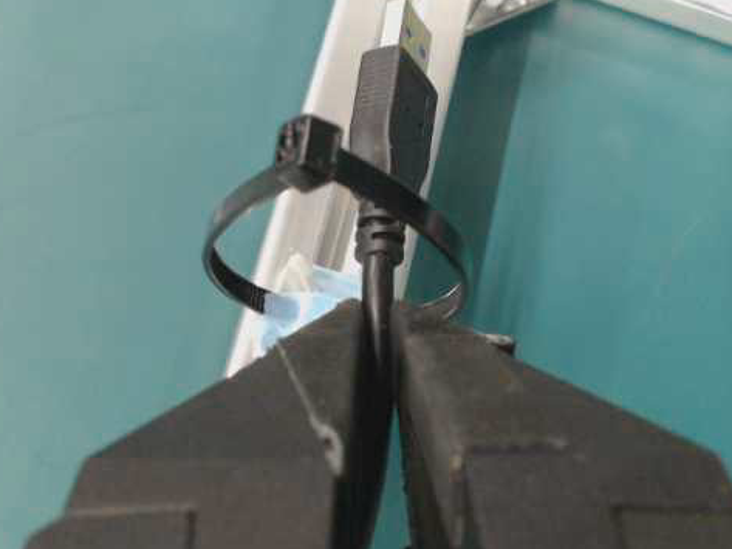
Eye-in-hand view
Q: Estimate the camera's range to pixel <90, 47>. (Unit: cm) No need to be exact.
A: 23
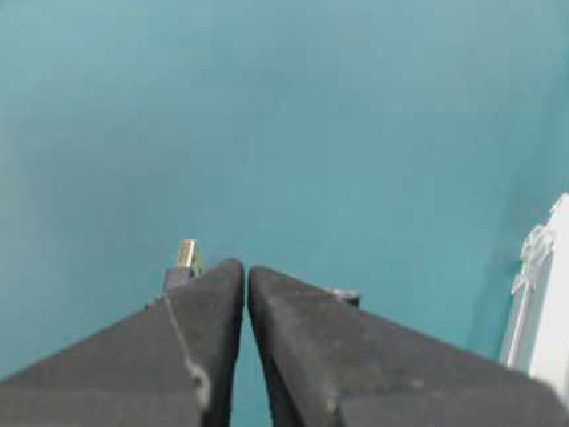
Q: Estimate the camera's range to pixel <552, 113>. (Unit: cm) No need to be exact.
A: 38
